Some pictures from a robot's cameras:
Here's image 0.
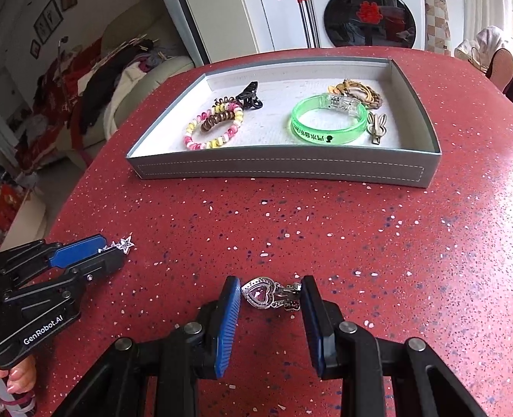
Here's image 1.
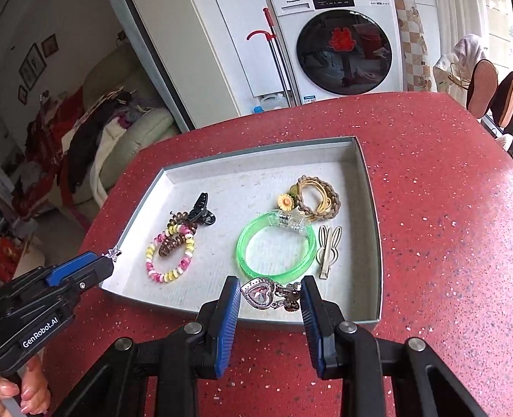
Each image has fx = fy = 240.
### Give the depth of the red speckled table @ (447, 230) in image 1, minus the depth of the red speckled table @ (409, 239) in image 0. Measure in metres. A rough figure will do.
0.04

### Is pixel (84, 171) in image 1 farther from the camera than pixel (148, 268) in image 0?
yes

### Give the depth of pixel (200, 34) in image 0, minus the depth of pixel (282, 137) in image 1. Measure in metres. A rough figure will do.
0.53

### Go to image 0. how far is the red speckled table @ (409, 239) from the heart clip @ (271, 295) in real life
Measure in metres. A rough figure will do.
0.10

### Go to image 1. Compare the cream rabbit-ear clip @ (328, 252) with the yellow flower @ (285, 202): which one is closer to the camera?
cream rabbit-ear clip

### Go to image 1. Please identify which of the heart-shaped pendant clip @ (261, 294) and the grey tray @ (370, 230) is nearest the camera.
heart-shaped pendant clip

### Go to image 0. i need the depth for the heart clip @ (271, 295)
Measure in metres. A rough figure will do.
0.12

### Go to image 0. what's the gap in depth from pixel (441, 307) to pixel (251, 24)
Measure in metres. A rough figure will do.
0.73

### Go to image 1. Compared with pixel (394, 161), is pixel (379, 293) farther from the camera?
no

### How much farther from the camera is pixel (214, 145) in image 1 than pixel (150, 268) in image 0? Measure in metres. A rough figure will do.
0.25

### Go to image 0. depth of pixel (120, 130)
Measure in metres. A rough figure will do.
0.41

